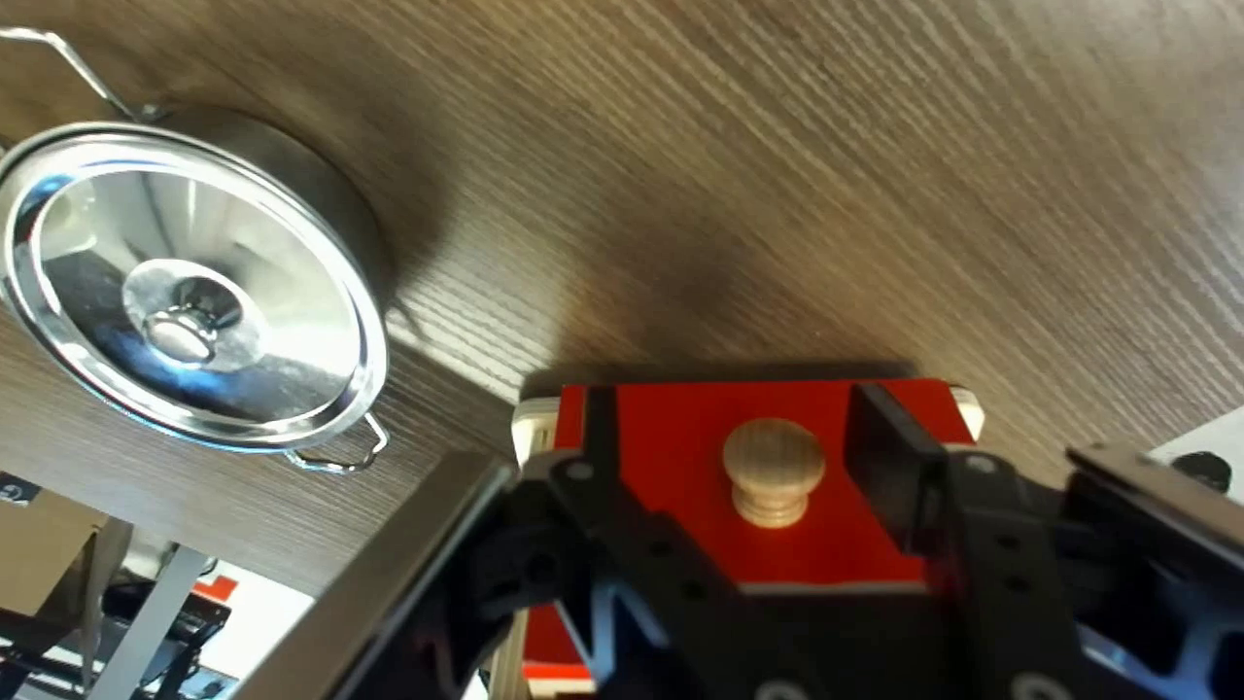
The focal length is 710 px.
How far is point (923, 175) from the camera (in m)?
0.183
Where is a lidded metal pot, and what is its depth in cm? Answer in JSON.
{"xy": [193, 293], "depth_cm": 18.3}
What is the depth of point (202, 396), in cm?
20.6
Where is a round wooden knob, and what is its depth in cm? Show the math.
Pixel: (773, 461)
Endpoints: (774, 418), (774, 529)
Apparent size = 529 - 418 = 111 px
Real size ≈ 2.8 cm
Depth = focal length × real size / apparent size = 710 × 2.8 / 111 = 17.9 cm
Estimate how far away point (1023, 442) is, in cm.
23.8
